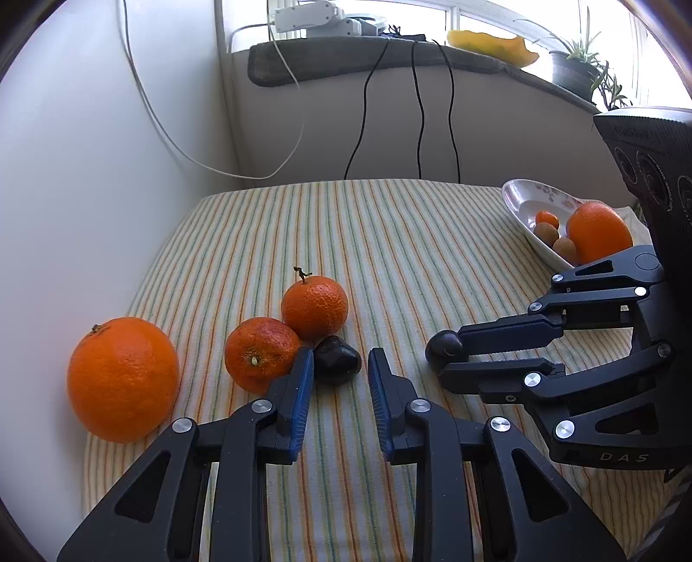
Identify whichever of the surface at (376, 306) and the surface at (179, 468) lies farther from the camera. the surface at (376, 306)
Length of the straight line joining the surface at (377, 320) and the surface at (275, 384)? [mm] 81 mm
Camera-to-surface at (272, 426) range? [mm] 74 mm
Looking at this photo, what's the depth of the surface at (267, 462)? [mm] 66 mm
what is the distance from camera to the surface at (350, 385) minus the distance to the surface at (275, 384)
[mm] 35 mm
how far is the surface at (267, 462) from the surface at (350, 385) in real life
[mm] 69 mm
